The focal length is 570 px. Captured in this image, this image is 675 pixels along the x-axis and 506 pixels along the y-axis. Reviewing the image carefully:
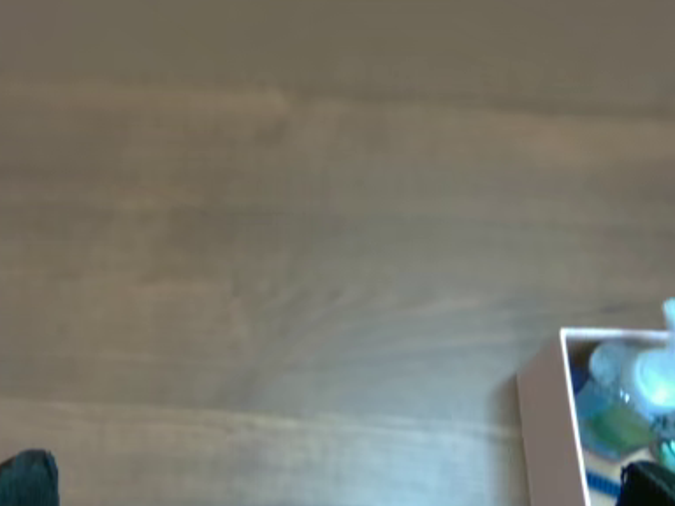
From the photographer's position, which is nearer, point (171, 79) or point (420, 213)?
point (420, 213)

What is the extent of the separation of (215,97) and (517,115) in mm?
342

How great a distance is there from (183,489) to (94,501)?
0.227 ft

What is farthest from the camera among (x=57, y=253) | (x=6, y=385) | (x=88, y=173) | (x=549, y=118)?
(x=549, y=118)

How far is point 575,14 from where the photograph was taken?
1.827ft

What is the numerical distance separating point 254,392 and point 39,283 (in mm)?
228

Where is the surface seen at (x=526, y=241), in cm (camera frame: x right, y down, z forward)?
(18.9, -1.1, 57.0)

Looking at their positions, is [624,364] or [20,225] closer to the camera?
[624,364]

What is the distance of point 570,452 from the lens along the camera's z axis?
1.247 ft

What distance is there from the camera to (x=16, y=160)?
0.594 metres

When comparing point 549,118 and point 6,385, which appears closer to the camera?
point 6,385

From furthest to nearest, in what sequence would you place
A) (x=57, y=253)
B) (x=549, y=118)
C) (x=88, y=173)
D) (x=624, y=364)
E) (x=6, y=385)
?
(x=549, y=118) > (x=88, y=173) > (x=57, y=253) > (x=6, y=385) > (x=624, y=364)

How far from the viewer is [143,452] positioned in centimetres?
45.6

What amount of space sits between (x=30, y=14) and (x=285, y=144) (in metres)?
0.285

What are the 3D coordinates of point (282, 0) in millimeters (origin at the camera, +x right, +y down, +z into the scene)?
(-53, -241, 557)

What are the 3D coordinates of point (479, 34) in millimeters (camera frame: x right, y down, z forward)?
(143, -220, 582)

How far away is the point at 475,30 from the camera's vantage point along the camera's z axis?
578 mm

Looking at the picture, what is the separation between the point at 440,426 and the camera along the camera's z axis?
0.477 meters

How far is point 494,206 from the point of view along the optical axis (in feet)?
1.932

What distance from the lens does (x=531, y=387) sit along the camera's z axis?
0.458 m

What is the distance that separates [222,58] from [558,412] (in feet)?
1.581

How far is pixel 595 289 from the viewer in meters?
0.547

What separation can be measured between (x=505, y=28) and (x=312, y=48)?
0.644ft
